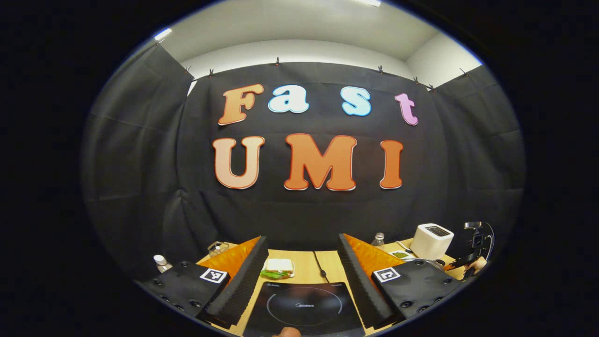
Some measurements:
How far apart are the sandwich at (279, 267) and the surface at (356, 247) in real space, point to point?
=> About 535 millimetres apart.
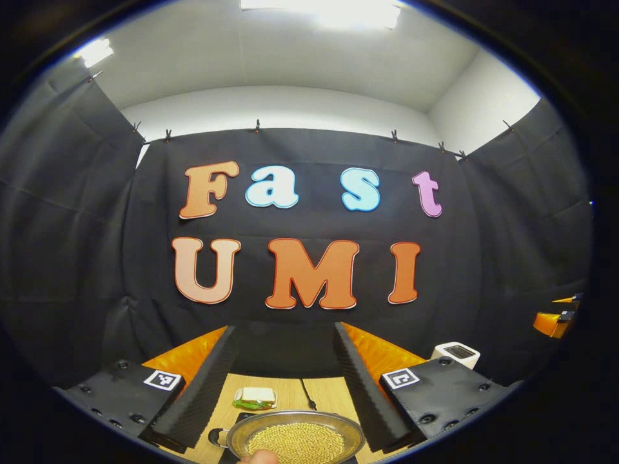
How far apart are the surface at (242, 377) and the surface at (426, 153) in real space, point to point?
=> About 1630 millimetres apart.
